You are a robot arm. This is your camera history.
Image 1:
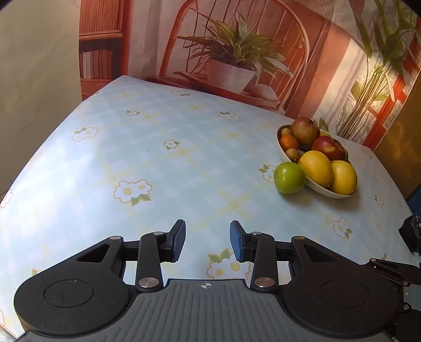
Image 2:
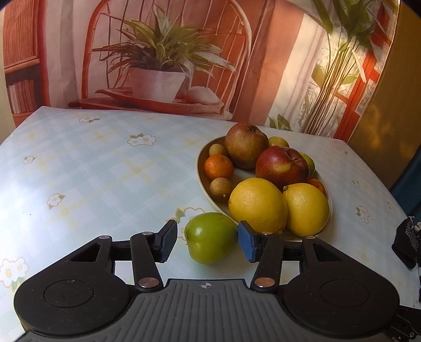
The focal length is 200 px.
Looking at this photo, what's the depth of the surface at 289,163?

213 mm

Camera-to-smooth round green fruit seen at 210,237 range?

138 mm

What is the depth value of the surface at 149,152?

275 mm

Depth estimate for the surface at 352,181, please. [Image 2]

340 mm

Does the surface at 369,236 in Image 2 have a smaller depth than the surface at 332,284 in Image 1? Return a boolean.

false

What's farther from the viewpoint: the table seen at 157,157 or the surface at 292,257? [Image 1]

the table seen at 157,157

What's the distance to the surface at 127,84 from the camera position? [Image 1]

422 mm

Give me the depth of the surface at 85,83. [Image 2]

403 mm

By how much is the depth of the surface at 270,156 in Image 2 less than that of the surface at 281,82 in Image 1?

299 mm

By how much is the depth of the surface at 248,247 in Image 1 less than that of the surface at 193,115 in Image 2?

400 mm

